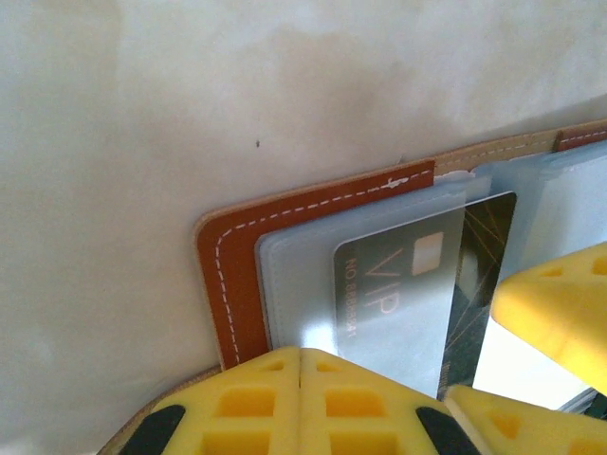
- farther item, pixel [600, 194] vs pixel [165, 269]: Pixel [600, 194].
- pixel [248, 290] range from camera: 79 mm.
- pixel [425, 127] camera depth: 87 mm.
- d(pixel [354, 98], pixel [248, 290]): 45 mm.
